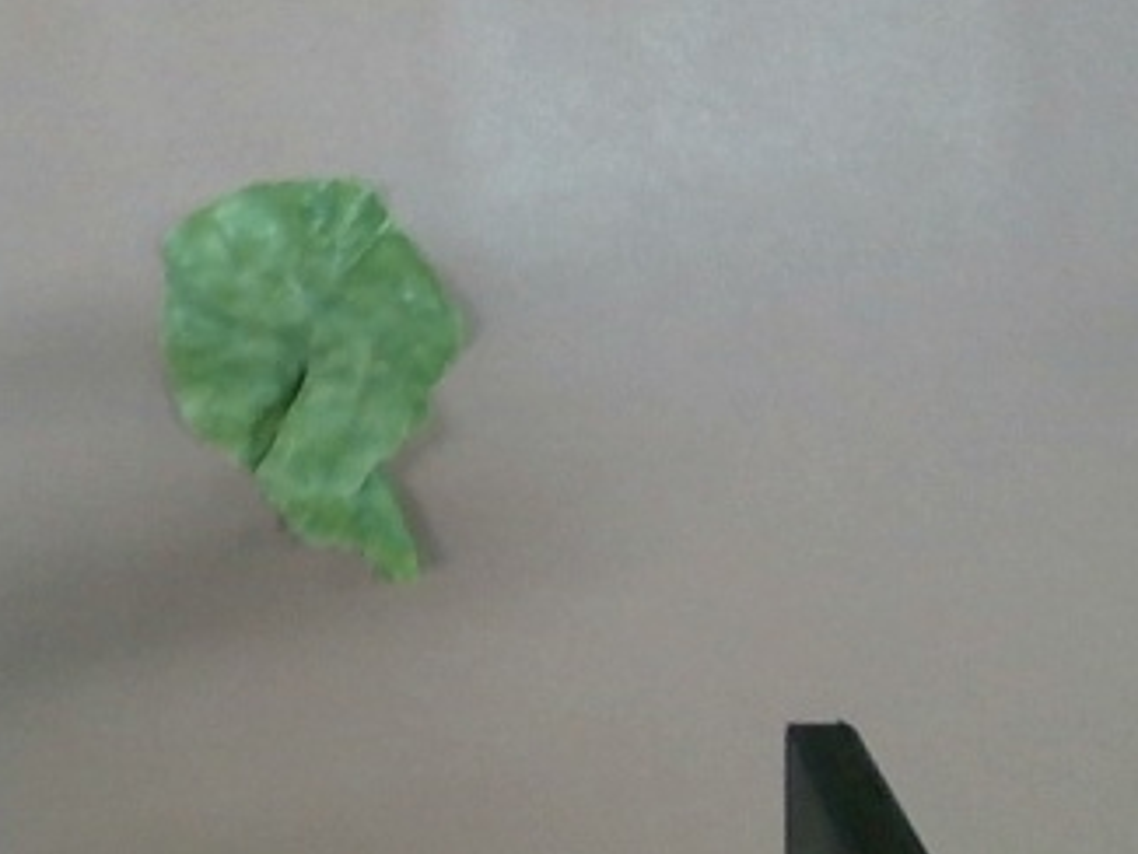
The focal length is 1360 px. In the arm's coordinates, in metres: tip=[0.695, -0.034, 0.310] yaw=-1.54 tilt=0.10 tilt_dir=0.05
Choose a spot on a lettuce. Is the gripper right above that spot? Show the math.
Lettuce: at (306, 355)
Where the gripper would land: (446, 405)
Offset right in the image ≈ -0.049 m
Offset up in the image ≈ 0.019 m
Image right, in the arm's axes = (cos(yaw), sin(yaw)) = (cos(-1.54), sin(-1.54)) = (0.031, -1.000)
Image up, in the arm's axes = (-sin(yaw), cos(yaw)) = (1.000, 0.031)
Move = offset right * image right + offset up * image up = -0.049 * (0.031, -1.000) + 0.019 * (1.000, 0.031) = (0.017, 0.050) m
Target = tip + move = (0.695, -0.034) + (0.017, 0.050) = (0.712, 0.016) m
Length of the move = sqrt(0.017^2 + 0.050^2) = 0.053 m
Lined up (within 0.02 m)? 0.053 >= 0.02, so no
